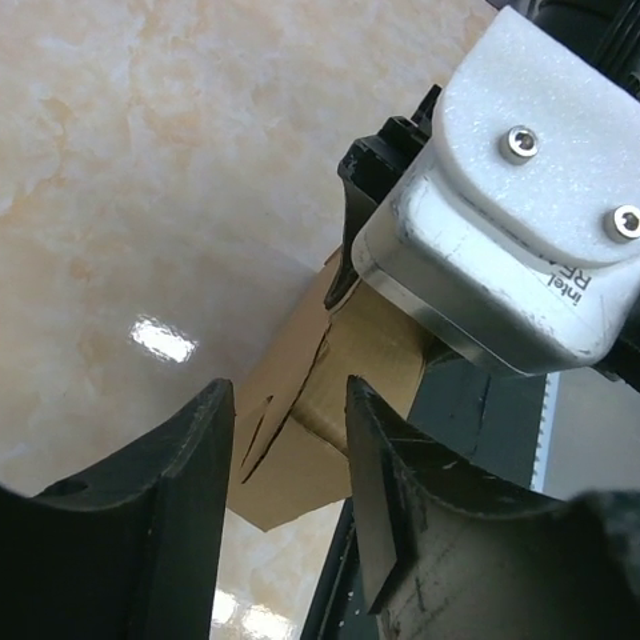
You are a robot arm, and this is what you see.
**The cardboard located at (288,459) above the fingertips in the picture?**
no

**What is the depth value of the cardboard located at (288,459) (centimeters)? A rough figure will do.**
19 cm

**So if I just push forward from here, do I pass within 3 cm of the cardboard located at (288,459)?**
no

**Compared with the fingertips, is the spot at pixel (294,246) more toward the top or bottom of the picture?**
top

